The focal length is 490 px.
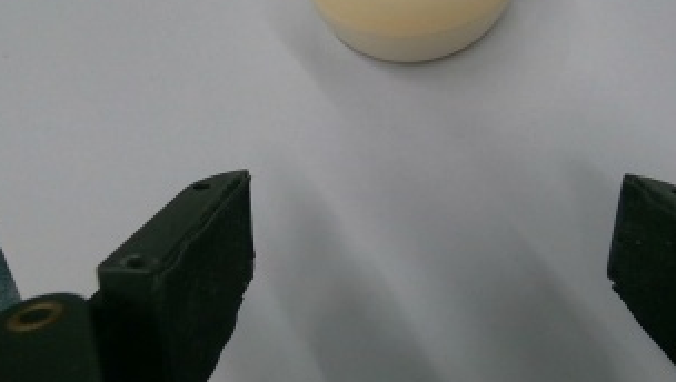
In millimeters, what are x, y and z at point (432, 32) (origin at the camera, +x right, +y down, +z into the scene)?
(25, -43, 126)

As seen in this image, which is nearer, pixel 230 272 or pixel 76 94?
pixel 230 272

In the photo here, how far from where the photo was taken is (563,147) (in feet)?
0.412

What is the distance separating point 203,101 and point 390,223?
69mm

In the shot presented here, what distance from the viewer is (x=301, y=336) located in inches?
4.70

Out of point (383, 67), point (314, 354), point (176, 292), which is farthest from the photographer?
point (383, 67)

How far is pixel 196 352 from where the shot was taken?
70 millimetres

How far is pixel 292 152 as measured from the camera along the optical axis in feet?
0.454

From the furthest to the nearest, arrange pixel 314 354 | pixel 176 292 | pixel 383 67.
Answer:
pixel 383 67 > pixel 314 354 > pixel 176 292

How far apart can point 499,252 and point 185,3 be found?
131 mm

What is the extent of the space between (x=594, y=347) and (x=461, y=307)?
0.031 m

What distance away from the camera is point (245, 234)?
0.279ft

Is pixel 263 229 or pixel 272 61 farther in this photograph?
pixel 272 61

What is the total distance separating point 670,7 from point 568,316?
10.2cm

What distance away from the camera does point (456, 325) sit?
0.114 metres

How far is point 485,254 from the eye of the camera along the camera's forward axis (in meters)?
0.119

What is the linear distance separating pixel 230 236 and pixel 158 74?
96 mm

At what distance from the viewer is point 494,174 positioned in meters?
0.126

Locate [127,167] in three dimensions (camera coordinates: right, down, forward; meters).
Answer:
(-0.060, -0.007, 0.145)

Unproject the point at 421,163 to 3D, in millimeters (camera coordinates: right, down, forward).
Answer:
(23, -8, 131)

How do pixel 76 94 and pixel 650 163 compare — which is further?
pixel 76 94

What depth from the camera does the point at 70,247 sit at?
0.138m

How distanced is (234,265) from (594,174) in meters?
0.095
